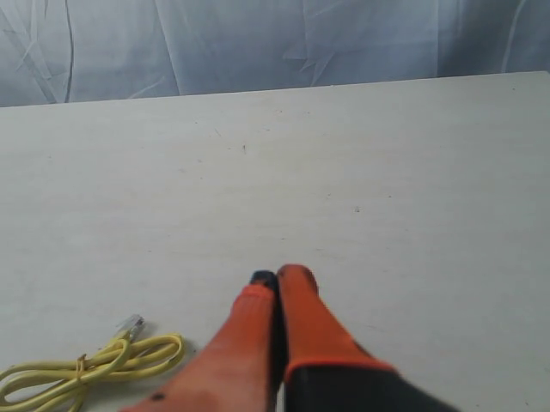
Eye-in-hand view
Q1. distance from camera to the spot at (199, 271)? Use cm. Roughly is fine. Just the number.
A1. 37

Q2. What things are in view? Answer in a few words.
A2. Gripper, coiled cable, tabletop, hanging sheet

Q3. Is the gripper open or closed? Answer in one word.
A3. Closed

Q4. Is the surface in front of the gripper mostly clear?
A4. Yes, most of the surface is clear.

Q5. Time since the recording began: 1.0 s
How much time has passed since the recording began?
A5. 1.0 s have passed since the recording began.

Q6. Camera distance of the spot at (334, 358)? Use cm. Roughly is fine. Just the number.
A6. 7

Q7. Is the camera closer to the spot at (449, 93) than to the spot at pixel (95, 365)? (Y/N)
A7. N.

